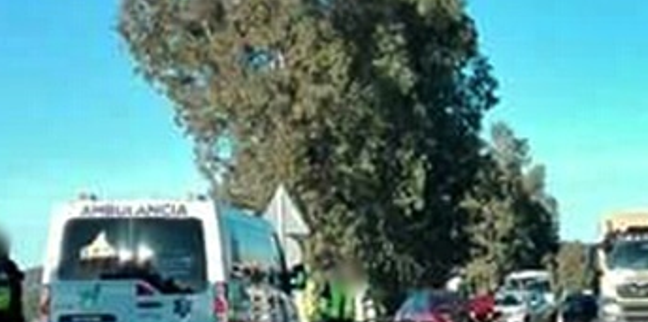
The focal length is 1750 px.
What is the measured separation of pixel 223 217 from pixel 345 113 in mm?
24187

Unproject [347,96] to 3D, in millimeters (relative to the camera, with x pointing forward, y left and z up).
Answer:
(43515, -587, 1594)

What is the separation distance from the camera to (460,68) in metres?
64.3

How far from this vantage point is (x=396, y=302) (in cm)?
5848

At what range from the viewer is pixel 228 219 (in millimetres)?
19729

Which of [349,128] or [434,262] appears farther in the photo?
[434,262]

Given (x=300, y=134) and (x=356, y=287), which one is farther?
(x=300, y=134)

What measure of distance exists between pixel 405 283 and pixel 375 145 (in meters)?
12.4

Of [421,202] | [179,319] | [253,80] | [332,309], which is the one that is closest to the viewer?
[179,319]

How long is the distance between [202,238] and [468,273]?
57.8 m

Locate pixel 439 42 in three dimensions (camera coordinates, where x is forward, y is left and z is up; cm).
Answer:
(6330, -420, 430)

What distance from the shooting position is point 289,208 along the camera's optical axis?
2989 cm

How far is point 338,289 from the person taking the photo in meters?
25.8

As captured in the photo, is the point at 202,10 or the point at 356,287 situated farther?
the point at 202,10

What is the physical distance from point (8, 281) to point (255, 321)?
512cm

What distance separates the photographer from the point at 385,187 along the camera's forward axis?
52685 millimetres

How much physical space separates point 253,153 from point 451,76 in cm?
2163

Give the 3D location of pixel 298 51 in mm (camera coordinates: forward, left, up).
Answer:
(41677, 604, 2602)

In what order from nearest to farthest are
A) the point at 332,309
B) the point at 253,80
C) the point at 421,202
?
the point at 332,309 < the point at 253,80 < the point at 421,202

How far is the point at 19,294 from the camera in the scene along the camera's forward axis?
16.0 metres

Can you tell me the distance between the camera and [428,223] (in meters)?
62.2

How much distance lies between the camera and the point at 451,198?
6380cm

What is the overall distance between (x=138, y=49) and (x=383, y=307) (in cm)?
1158
